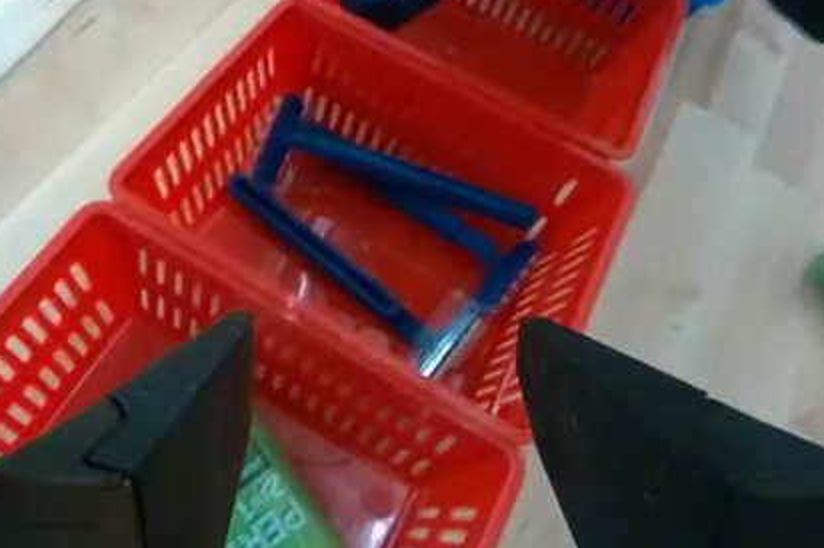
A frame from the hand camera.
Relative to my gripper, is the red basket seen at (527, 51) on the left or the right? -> Right
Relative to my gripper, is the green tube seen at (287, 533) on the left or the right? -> Left
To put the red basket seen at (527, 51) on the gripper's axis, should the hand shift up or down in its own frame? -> Up
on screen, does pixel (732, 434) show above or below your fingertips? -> Below
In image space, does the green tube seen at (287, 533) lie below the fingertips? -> Yes
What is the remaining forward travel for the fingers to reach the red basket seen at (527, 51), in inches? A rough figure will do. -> 10 inches
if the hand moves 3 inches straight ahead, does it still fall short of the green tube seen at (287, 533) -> No
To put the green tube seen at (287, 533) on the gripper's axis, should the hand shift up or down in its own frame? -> Down
